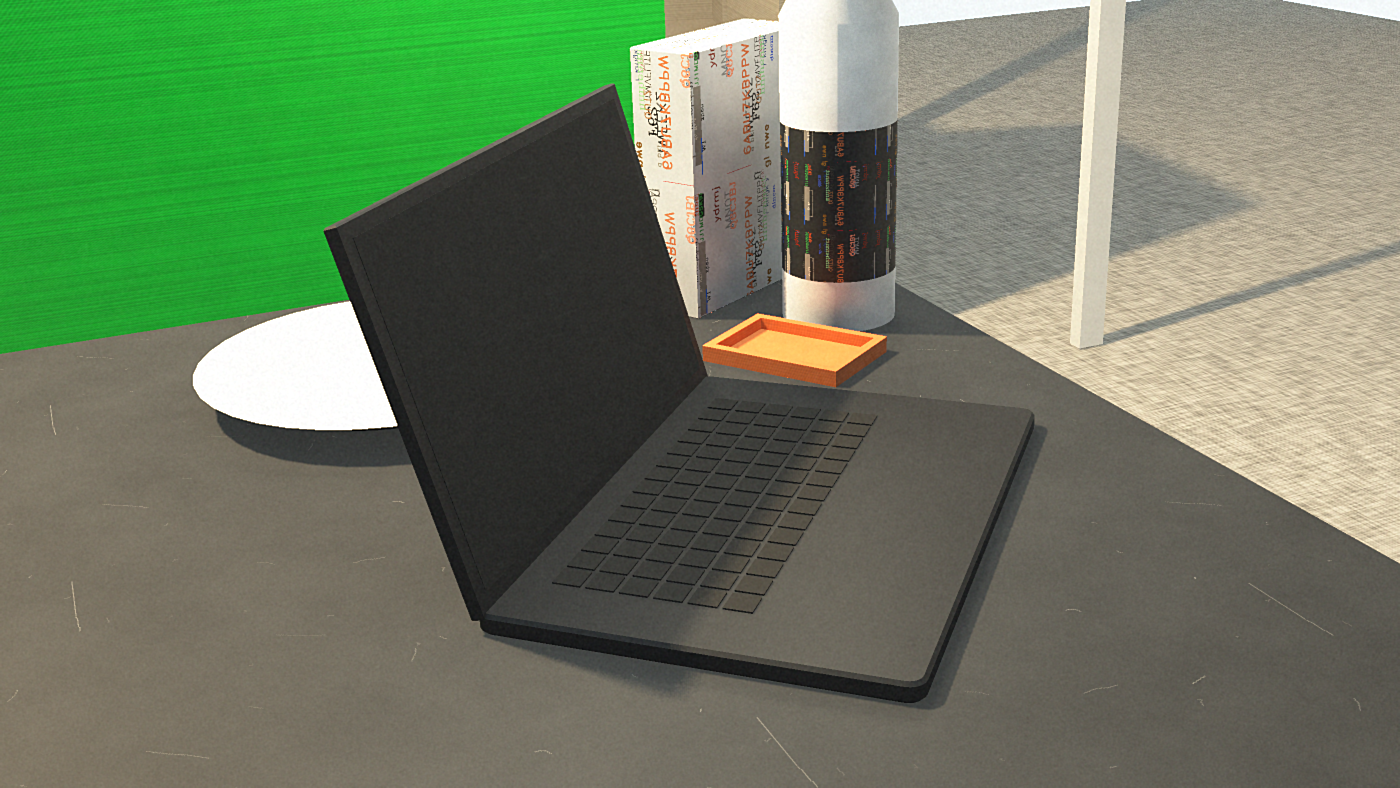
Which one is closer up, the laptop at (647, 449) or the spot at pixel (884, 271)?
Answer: The laptop at (647, 449).
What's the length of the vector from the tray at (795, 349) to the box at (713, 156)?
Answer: Approximately 6.6 in.
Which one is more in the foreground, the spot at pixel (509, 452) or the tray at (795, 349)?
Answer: The spot at pixel (509, 452).
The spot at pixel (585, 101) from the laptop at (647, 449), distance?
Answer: Approximately 8.8 in.
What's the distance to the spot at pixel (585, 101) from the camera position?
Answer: Approximately 39.6 in.
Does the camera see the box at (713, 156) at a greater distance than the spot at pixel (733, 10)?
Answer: No.
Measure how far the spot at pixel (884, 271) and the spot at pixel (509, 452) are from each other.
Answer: Approximately 17.5 in.
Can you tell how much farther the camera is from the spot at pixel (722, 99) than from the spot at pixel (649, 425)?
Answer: Approximately 8.0 in.
